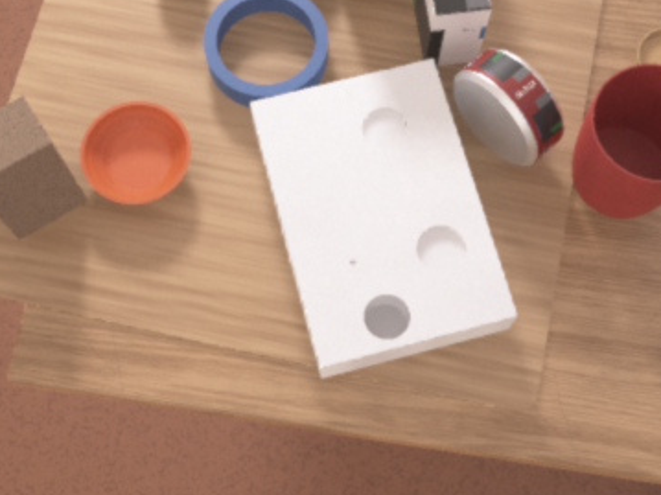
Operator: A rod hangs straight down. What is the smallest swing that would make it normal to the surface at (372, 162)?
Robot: 0°.
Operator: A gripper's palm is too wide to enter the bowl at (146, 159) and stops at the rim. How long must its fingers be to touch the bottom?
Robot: 1.9 cm.
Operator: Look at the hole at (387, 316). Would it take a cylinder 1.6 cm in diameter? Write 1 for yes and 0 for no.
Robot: 1
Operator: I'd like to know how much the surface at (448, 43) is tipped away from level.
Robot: 90°.
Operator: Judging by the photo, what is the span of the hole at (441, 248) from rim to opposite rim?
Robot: 3.5 cm.
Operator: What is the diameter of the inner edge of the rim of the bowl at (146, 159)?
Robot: 7.6 cm.
